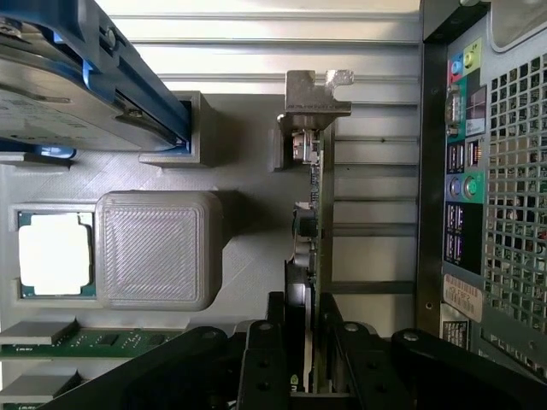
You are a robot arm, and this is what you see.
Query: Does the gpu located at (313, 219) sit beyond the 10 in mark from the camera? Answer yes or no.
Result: no
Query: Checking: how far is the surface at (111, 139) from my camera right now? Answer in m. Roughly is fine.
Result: 0.17 m
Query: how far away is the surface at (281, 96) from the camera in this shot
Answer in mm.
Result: 217 mm
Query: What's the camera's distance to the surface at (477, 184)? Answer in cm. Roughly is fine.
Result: 18 cm
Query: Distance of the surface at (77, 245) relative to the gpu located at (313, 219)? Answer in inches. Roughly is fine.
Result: 6 in
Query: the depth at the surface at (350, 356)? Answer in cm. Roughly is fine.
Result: 9 cm
